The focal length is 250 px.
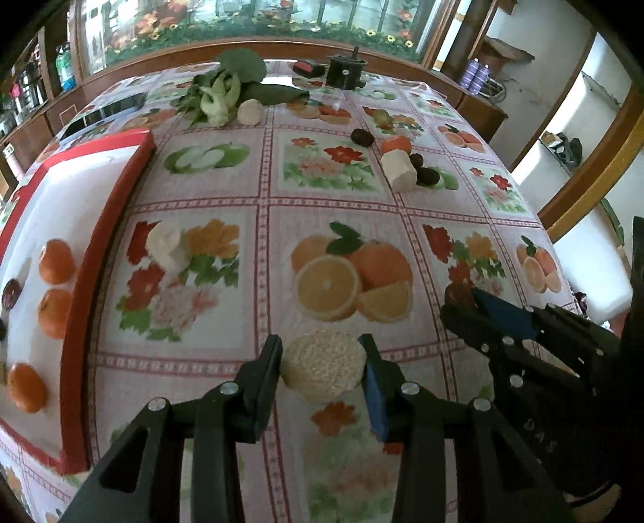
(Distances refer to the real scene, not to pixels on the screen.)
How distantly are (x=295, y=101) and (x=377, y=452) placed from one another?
0.39 m

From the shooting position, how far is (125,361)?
10.9 centimetres

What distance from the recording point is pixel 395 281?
16.9cm

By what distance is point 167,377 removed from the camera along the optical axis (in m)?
0.11

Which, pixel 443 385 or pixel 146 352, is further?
pixel 443 385

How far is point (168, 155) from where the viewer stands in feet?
0.63

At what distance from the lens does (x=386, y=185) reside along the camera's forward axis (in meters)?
0.22

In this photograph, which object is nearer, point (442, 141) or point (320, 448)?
point (320, 448)

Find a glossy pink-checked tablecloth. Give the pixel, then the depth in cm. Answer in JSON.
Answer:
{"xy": [257, 193], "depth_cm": 18.3}

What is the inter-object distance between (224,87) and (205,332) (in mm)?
278

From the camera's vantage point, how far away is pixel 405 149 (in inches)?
8.84

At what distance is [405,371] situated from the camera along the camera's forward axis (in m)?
0.14

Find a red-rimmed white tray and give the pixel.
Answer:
(108,209)

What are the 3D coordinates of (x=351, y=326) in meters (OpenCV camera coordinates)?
(0.020, 0.030, 0.148)

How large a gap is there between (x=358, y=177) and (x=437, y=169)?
0.394 ft

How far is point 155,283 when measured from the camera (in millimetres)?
136

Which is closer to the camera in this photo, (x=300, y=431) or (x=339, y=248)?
(x=300, y=431)

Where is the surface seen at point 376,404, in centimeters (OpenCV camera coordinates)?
(2.0, 4.4, 7.6)

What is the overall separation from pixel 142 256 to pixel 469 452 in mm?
203

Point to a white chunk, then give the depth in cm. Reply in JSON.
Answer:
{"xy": [169, 248], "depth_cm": 12.2}
